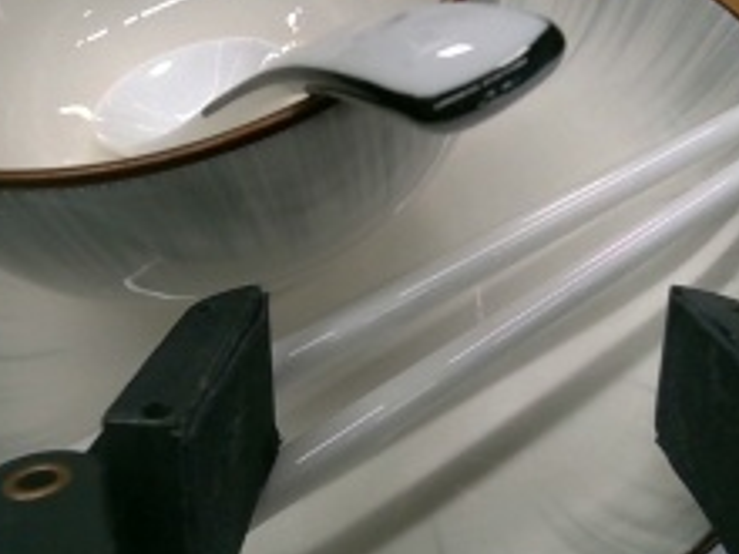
bowl in frame = YES
camera-to-plate located at (18,401) distance = 0.14 metres
spoon in view = YES
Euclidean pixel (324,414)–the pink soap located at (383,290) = not found
measured depth of pixel (737,350) = 0.08 metres
